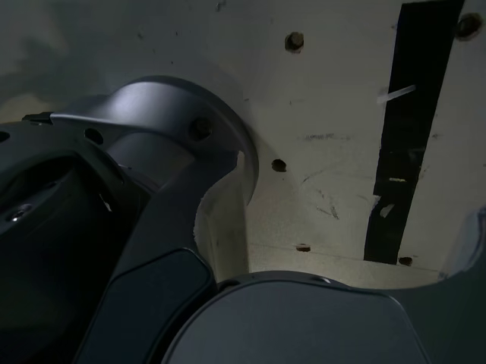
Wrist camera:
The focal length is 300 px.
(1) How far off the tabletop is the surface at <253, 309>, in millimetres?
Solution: 116
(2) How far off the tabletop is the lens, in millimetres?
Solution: 144
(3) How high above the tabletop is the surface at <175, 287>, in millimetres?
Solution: 114
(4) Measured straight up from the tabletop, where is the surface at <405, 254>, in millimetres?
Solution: 0
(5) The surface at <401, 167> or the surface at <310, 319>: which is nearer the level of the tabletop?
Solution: surface at <401, 167>
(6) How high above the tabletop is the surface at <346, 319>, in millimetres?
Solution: 114
